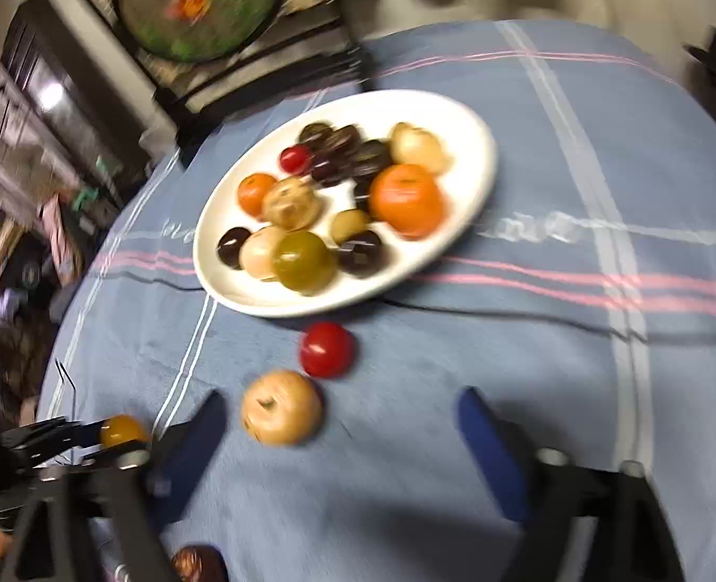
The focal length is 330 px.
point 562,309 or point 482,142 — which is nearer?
point 562,309

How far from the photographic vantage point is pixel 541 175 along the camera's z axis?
0.20 meters

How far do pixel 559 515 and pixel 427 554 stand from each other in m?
0.10

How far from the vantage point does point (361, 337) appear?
0.19 m

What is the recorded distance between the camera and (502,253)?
185 millimetres

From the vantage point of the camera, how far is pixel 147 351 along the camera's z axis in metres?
0.26

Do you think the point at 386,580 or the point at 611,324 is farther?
the point at 611,324

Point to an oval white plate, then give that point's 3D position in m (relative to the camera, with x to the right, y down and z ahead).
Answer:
(475, 135), at (0.087, -0.115, 0.208)

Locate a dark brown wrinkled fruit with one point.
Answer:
[199,569]

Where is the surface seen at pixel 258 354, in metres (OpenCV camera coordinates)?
(-0.070, 0.044, 0.217)

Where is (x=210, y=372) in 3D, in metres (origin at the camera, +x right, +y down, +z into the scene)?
(-0.114, 0.062, 0.228)

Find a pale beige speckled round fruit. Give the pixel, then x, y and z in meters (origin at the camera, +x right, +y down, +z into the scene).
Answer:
[281, 407], at (-0.040, 0.061, 0.160)

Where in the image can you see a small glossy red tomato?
(327, 349)

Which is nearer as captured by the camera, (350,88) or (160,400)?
(160,400)

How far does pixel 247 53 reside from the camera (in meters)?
0.37

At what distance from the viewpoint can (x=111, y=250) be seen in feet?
1.37

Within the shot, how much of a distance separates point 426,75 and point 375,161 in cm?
20.9

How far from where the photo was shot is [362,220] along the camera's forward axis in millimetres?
210

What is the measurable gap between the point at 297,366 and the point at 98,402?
0.27 meters

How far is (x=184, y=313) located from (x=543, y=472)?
29.8 centimetres

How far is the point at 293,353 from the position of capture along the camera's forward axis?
20.7cm
